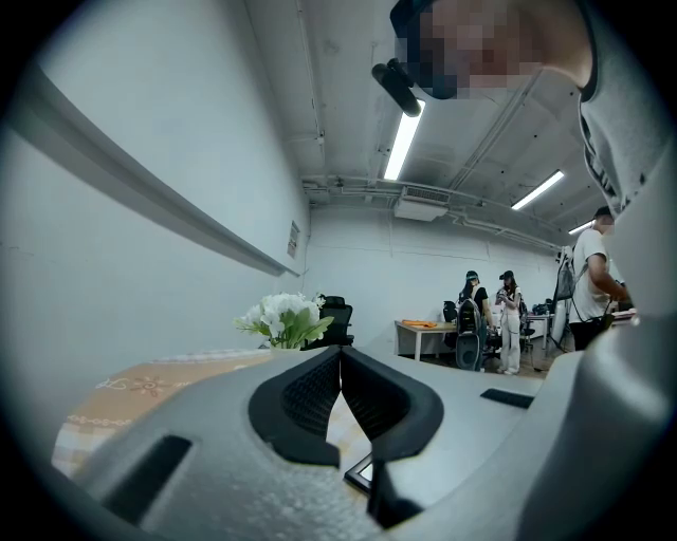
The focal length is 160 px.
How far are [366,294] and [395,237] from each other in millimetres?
1334

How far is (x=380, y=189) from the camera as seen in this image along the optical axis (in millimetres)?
2794

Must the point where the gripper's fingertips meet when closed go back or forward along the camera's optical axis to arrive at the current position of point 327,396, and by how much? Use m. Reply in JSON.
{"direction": "back", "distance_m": 0.029}

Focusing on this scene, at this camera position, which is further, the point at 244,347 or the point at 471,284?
the point at 471,284

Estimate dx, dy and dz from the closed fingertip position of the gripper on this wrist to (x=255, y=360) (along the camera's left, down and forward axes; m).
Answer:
(0.360, 0.349, 0.471)

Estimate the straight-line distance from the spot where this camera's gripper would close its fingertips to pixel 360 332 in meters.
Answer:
3.015

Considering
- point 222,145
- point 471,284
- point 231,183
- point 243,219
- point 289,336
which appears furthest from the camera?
point 471,284

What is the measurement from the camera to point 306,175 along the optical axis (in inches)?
95.49

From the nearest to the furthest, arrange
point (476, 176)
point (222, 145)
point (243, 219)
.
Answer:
point (222, 145), point (243, 219), point (476, 176)

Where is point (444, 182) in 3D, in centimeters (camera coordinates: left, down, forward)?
(-213.0, -169.6, 260.7)

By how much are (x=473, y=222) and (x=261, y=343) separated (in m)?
4.348

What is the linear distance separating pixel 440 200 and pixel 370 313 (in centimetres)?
247.5

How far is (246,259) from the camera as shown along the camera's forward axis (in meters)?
1.542

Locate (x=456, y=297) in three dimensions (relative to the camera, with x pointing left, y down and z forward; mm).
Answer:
(-2519, 646, 2905)

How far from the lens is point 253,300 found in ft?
5.546

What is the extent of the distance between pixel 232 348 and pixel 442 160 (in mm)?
3939

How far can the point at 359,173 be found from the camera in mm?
2632

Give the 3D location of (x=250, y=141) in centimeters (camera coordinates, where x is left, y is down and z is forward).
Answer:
(76.5, -110.5, 107.2)

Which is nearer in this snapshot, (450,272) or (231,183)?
(231,183)

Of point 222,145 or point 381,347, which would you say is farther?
point 381,347

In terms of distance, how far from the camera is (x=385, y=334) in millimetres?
2837

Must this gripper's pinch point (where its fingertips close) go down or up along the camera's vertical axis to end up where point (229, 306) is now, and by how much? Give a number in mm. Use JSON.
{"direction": "down", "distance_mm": 313}

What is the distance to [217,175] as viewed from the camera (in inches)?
32.94

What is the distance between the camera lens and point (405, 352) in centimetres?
275.1

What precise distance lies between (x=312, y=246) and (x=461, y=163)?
3.227 meters

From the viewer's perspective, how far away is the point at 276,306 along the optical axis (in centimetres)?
25.4

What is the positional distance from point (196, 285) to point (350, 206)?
3086 millimetres
